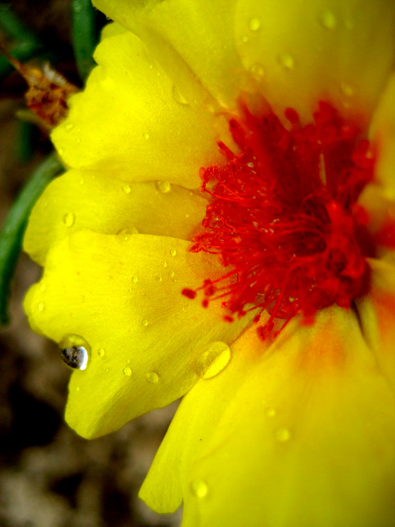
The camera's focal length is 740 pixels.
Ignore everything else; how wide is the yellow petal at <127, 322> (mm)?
13 mm

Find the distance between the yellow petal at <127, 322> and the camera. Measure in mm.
44 mm

